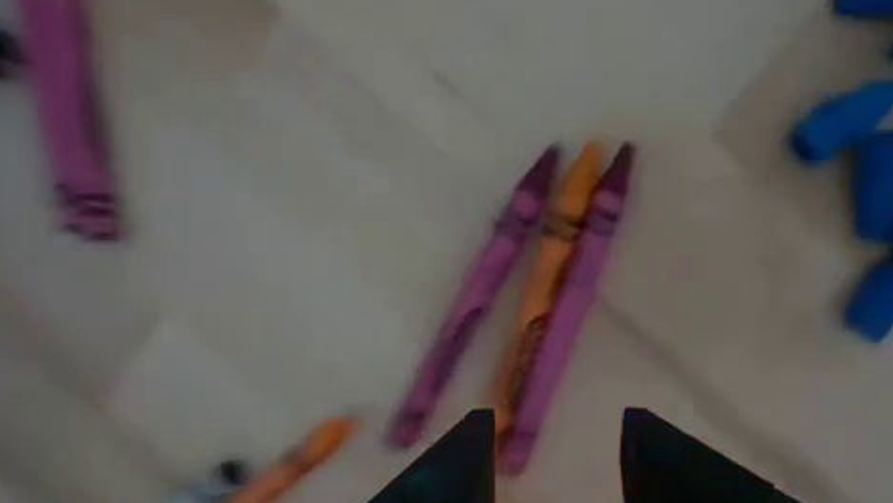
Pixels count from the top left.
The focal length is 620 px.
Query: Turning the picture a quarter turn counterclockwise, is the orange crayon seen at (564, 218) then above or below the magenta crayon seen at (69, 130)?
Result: Above
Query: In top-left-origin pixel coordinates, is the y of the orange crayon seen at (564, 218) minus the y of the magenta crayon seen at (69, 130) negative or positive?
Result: Positive
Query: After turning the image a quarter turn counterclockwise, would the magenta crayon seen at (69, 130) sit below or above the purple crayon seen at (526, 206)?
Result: Below
